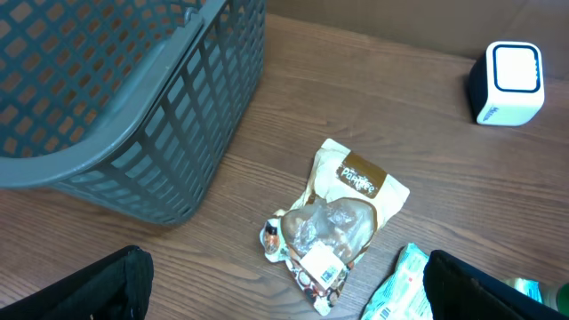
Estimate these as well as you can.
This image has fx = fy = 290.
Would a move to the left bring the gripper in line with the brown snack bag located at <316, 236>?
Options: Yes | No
No
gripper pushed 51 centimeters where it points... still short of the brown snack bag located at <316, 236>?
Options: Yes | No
No
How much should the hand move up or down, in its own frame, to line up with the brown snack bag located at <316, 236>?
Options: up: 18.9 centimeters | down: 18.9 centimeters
down: 18.9 centimeters
